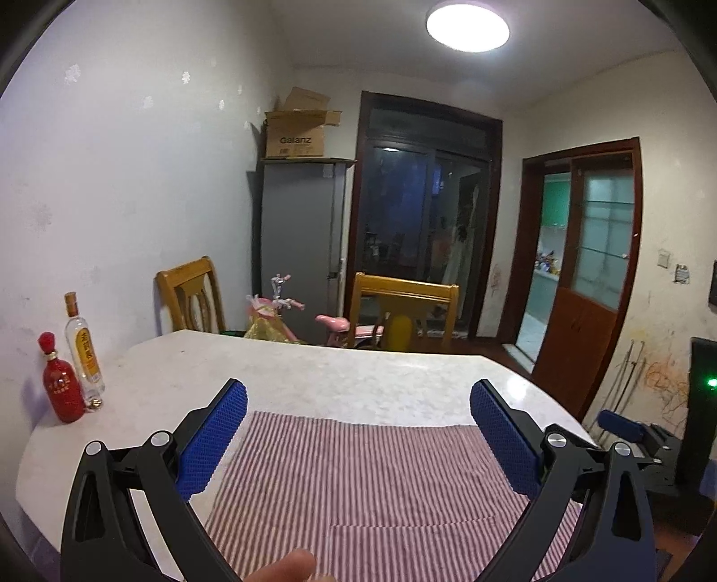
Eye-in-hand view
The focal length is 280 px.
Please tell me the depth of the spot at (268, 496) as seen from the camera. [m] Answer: 0.331
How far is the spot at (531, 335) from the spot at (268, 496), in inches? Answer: 143.0
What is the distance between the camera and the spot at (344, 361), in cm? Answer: 77.6
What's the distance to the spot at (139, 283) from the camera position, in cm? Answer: 73.3
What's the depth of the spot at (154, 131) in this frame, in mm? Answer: 621
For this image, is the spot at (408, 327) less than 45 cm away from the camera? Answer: nope
